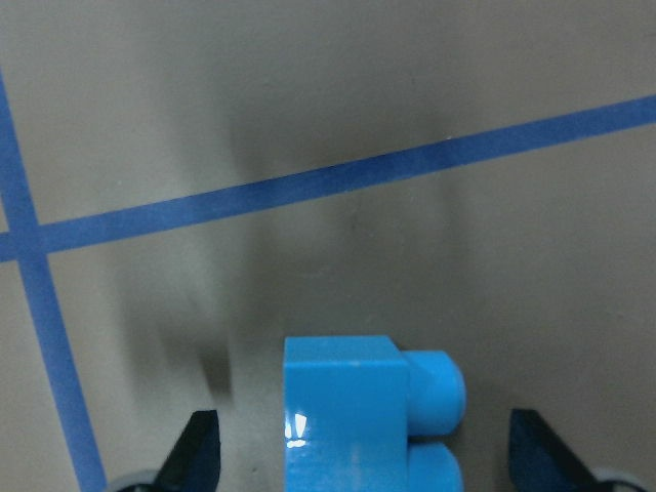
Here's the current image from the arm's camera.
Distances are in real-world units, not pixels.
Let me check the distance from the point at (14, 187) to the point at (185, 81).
2.6 inches
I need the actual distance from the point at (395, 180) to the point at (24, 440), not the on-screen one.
6.2 inches
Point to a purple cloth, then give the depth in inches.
I can't tell, because I don't see any purple cloth.
